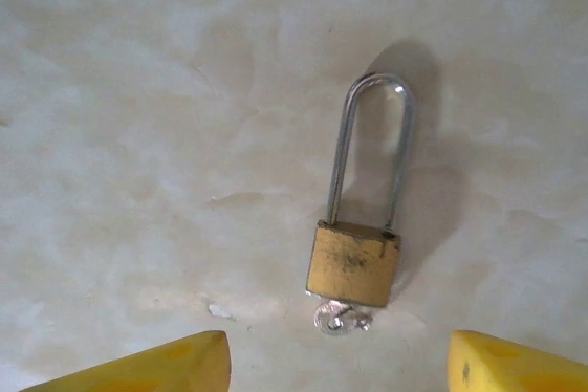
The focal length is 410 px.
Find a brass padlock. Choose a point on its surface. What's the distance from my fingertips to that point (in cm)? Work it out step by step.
Where the fingertips would meet: at (338, 352), depth ≈ 9.3 cm
Brass padlock: at (354, 257), depth ≈ 14.2 cm
Ahead = object depth - fingertip depth = 14.2 - 9.3 = 4.9 cm
Right of the fingertips ≈ 0.6 cm
Down from the fingertips ≈ -1.4 cm
Total distance = sqrt(ahead^2 + right^2 + down^2) = sqrt(4.9^2 + 0.6^2 + (-1.4)^2) = 5.1 cm
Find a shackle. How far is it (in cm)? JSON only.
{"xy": [369, 81], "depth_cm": 13.9}
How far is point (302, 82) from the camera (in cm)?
14.2
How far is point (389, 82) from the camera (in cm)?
14.0
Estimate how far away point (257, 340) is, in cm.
16.6
